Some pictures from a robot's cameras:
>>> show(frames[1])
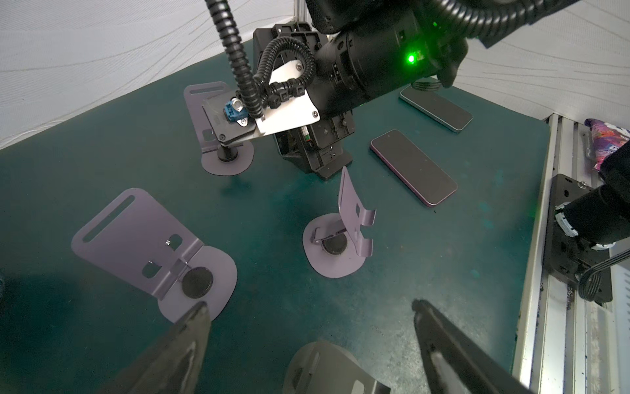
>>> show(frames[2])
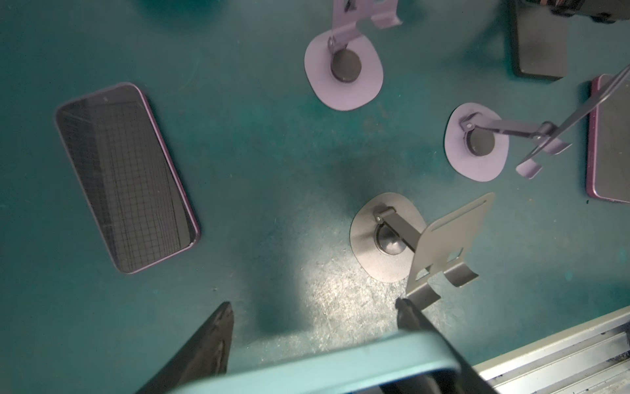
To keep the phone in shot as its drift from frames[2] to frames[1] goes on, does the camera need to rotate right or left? right
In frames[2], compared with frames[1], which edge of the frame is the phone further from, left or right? right
